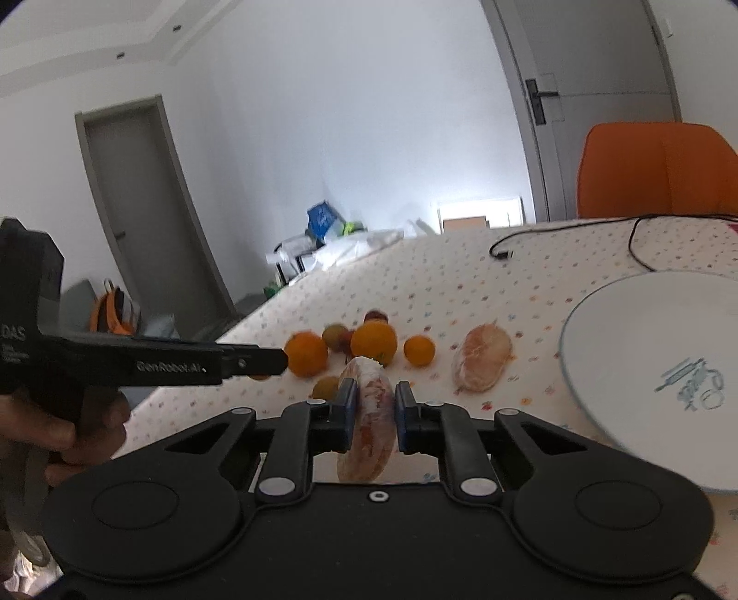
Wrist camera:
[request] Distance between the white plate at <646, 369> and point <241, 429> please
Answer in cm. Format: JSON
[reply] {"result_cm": 23.2}
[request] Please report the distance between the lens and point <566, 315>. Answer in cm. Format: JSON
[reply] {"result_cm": 27.0}
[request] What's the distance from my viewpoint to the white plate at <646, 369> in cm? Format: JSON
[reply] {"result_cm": 17.4}
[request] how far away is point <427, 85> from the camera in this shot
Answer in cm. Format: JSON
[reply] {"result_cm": 149.5}
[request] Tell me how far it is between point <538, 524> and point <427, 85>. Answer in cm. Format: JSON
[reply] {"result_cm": 187.1}
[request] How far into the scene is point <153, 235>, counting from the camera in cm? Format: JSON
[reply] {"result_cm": 219.3}
